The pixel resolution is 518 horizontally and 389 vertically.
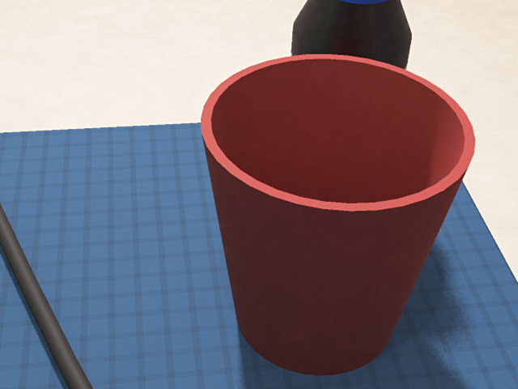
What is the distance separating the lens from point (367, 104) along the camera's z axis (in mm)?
270

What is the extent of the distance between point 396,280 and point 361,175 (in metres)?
0.056

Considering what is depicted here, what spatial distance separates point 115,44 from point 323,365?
1.950 meters

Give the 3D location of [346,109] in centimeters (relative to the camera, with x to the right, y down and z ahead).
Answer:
(2.9, -2.9, 27.3)

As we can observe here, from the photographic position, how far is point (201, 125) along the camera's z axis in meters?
0.232

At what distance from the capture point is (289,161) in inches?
11.09

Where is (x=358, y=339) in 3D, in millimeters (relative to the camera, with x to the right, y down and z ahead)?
(31, 46, 254)

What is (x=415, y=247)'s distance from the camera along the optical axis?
228 mm

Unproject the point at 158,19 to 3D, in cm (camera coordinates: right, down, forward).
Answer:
(-27.8, -48.2, 223.5)

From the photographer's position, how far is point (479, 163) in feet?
5.823

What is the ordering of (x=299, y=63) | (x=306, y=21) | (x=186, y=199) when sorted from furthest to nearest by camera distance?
(x=186, y=199), (x=306, y=21), (x=299, y=63)

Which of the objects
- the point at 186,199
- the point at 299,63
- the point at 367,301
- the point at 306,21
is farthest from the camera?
the point at 186,199

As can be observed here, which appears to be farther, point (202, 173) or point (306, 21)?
point (202, 173)

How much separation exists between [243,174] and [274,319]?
0.056m

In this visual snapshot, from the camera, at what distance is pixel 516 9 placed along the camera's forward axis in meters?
2.371

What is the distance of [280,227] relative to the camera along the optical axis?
0.710 feet

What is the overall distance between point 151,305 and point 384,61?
0.120 metres

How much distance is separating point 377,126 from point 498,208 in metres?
1.457

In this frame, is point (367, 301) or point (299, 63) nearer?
point (367, 301)

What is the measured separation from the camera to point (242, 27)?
2.217 meters

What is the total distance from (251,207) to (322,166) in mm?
73

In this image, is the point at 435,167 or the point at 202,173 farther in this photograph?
the point at 202,173

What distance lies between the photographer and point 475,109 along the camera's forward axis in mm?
1945
